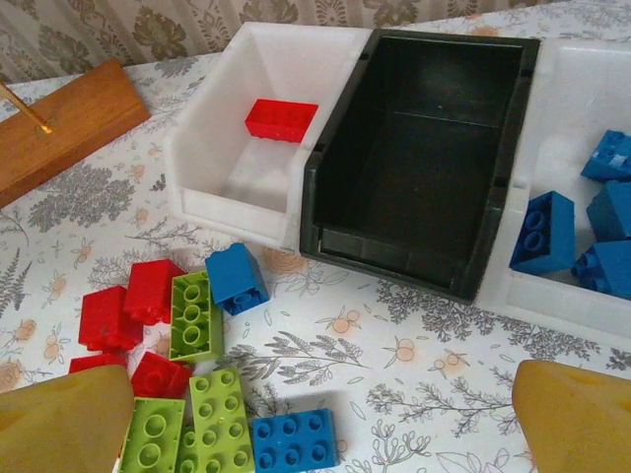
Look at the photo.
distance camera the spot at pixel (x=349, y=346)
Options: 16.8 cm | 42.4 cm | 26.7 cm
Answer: 26.7 cm
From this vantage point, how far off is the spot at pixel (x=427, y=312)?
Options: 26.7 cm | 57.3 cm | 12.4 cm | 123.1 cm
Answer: 26.7 cm
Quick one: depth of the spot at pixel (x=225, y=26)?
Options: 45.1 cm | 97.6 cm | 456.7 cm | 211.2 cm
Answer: 45.1 cm
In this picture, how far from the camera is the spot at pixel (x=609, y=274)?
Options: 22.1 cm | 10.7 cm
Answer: 22.1 cm
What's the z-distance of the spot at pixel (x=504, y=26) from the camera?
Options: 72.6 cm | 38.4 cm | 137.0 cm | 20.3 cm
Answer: 38.4 cm
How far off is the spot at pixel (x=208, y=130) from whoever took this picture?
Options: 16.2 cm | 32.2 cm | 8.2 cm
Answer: 32.2 cm
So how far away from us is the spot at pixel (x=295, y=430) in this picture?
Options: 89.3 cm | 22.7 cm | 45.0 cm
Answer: 22.7 cm
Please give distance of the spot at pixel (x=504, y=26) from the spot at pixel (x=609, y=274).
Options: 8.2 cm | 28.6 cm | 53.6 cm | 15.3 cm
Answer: 28.6 cm
